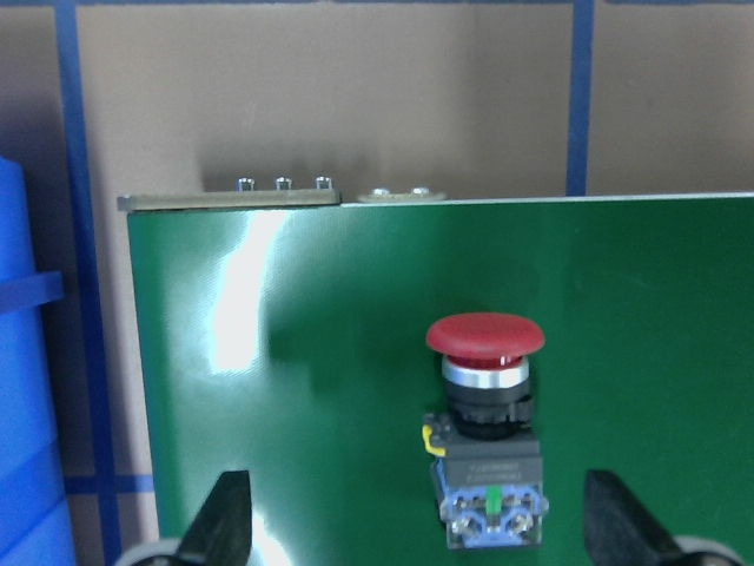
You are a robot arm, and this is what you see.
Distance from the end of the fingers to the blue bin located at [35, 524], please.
205 mm
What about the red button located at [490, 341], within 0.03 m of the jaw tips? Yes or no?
no
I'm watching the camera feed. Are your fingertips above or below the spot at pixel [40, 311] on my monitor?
below
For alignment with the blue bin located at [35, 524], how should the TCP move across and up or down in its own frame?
left 174 mm and down 65 mm
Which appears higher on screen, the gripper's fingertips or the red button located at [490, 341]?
the red button located at [490, 341]
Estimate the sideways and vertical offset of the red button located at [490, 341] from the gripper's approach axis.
right 26 mm and up 34 mm
